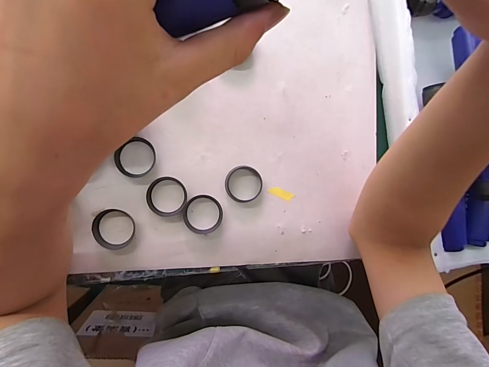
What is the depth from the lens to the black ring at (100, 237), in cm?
32.0
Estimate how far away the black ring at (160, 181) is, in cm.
32.7
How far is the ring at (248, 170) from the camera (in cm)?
34.0
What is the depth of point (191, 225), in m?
0.329
